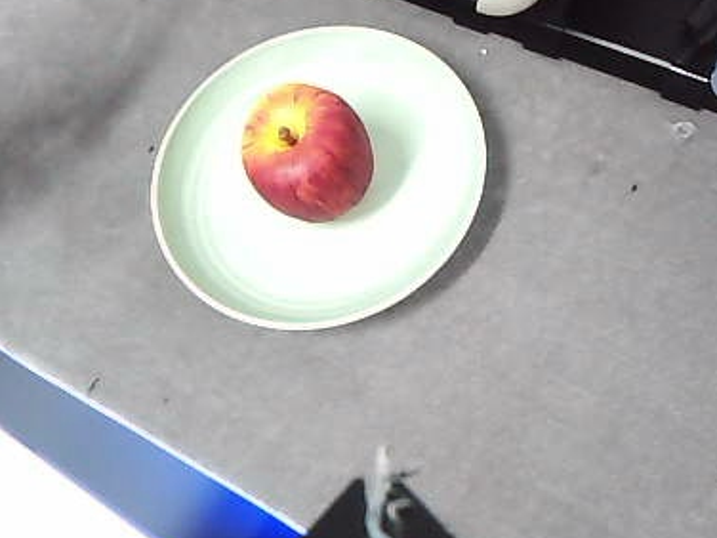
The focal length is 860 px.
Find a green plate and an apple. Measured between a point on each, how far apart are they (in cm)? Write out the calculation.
Green plate: at (269, 269), depth ≈ 50.4 cm
Apple: at (307, 151), depth ≈ 45.3 cm
Difference across the image ≈ 6.4 cm
Depth difference = 50.4 - 45.3 = 5.1 cm
Distance = sqrt(difference across the image^2 + depth difference^2) = sqrt(6.4^2 + 5.1^2) = 8.2 cm
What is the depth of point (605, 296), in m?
0.465
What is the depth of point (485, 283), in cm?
48.1
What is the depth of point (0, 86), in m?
0.594
